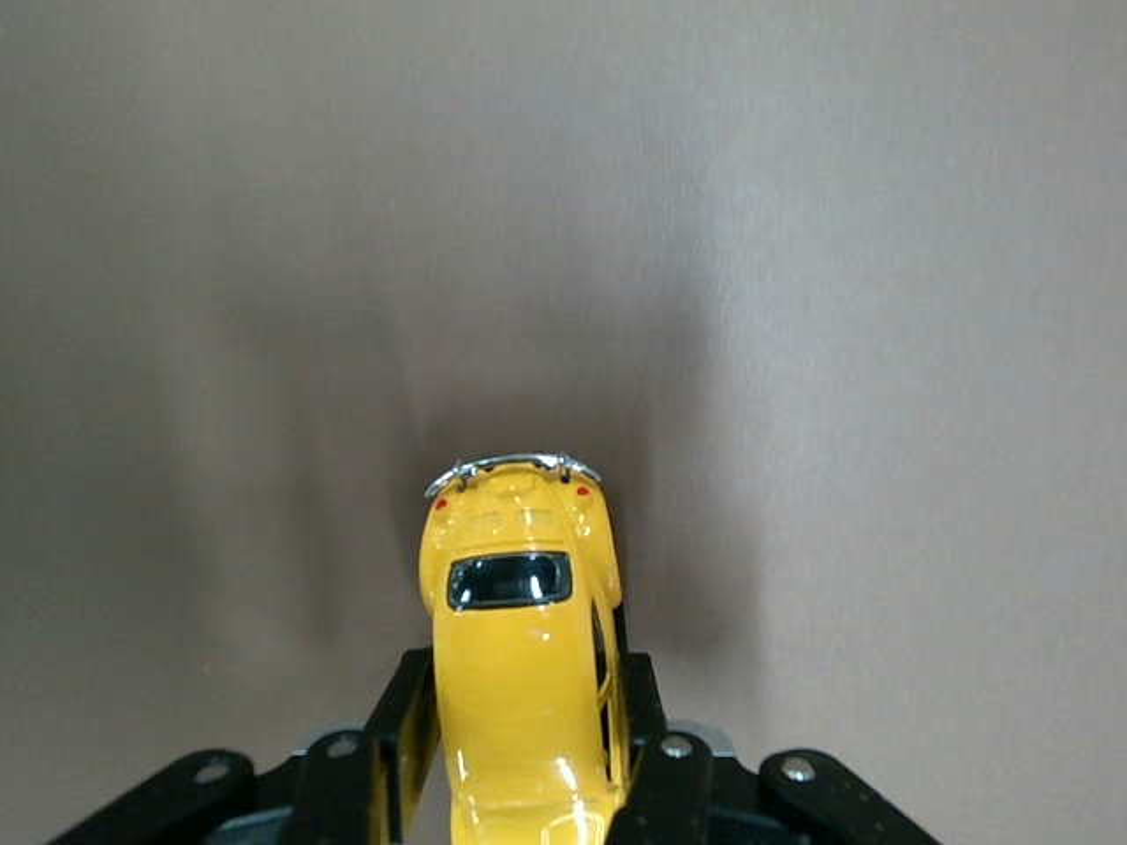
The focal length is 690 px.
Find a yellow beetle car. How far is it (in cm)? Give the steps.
Position in the image: (518, 564)
Edges: (435, 654), (616, 646)
Apparent size = sqrt((616 - 435)^2 + (654 - 646)^2) = 181 px
Physical size ≈ 3.8 cm
Distance from the camera = focal length * physical size / apparent size = 690 * 3.8 / 181 = 14.5 cm
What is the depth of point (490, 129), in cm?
15.5
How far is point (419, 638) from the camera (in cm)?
17.4
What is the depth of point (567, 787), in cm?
13.5
